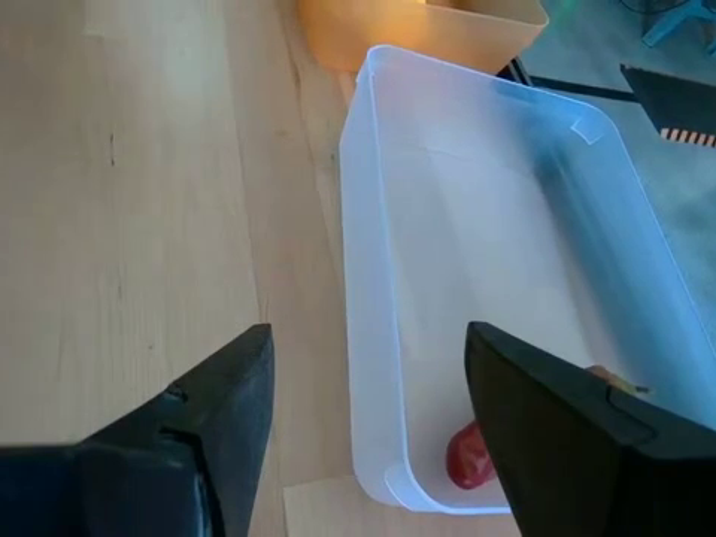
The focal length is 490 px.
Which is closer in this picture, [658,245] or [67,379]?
[67,379]

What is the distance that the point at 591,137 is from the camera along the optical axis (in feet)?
1.200

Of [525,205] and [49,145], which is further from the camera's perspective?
[525,205]

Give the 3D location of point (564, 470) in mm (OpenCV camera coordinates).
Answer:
(30, 29, 73)

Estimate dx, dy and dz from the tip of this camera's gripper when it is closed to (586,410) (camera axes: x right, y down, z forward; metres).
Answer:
(0.030, 0.001, -0.040)

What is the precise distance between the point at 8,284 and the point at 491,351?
0.717 ft

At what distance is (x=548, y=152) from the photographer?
387 millimetres

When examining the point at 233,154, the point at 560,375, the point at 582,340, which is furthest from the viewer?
the point at 582,340

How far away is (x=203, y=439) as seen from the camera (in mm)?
61

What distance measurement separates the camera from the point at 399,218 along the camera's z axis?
0.321 meters

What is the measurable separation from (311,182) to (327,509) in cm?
18.8

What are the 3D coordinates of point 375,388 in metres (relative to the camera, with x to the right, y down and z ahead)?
(0.007, 0.053, 0.218)

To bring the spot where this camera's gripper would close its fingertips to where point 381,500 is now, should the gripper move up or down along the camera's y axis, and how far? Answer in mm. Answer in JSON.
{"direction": "down", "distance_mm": 86}

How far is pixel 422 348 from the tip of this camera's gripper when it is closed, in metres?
0.175

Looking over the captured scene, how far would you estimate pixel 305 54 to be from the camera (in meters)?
0.370

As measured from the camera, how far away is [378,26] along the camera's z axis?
1.168ft

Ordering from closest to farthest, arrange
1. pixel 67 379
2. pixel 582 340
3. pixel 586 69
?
pixel 67 379 < pixel 582 340 < pixel 586 69

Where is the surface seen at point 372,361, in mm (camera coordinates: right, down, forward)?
(6, 43, 226)

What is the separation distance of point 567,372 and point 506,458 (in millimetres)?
20

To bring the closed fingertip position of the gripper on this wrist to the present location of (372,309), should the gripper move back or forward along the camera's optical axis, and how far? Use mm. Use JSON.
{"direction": "forward", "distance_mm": 124}

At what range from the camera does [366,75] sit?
0.941 feet

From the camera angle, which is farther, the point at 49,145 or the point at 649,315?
the point at 649,315

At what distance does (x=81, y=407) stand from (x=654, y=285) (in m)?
0.325

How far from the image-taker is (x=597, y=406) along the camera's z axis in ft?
0.233

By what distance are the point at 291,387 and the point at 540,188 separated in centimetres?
26.2

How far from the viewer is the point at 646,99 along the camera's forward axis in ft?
7.723

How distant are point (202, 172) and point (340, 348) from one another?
131 millimetres
